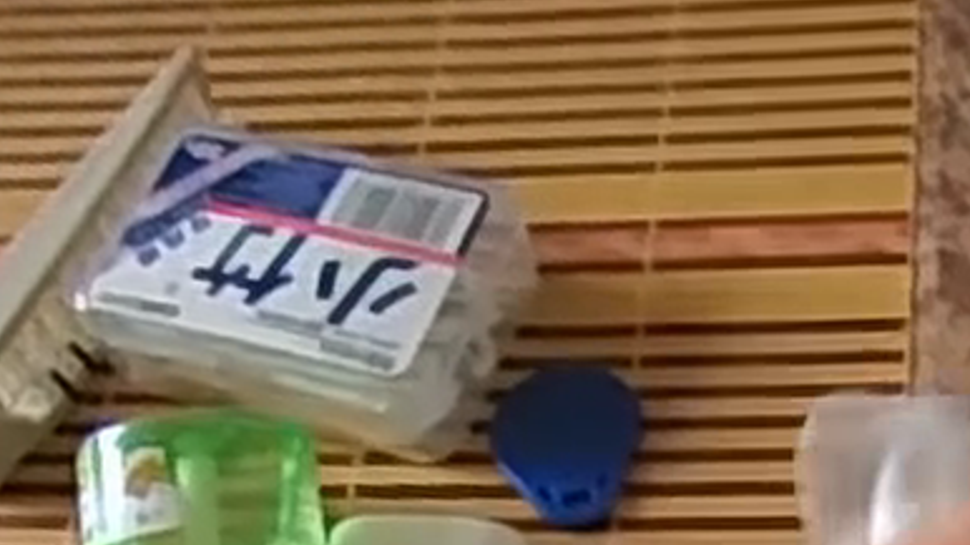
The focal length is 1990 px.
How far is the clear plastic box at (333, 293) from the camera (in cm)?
43.0
